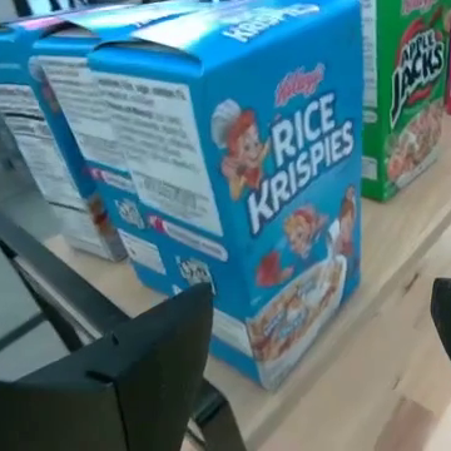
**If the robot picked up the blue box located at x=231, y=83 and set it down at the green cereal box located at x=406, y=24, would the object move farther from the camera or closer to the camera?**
farther

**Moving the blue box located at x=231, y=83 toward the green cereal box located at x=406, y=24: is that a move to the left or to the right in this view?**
right

